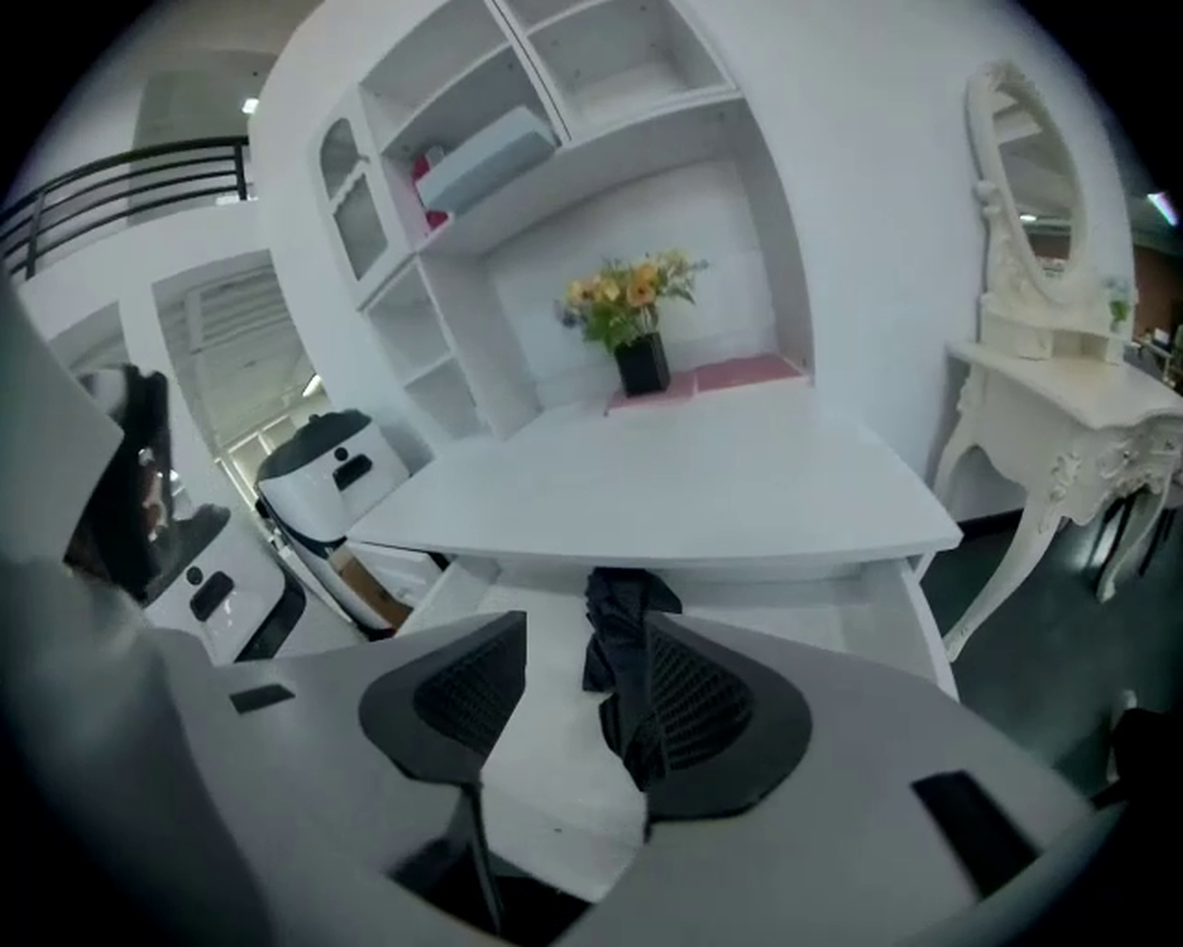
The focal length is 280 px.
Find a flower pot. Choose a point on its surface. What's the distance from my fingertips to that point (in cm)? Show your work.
Where the fingertips would meet: at (573, 604), depth ≈ 10.7 cm
Flower pot: at (642, 367), depth ≈ 54.6 cm
Forward = object depth − fingertip depth = 54.6 − 10.7 = 43.9 cm
Right of the fingertips ≈ 11.3 cm
Down from the fingertips ≈ -27.1 cm
Distance = √(forward² + right² + down²) = √(43.9² + 11.3² + (-27.1)²) = 52.8 cm
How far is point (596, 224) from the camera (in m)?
0.534
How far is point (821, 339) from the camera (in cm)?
35.8
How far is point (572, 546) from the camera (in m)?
0.285
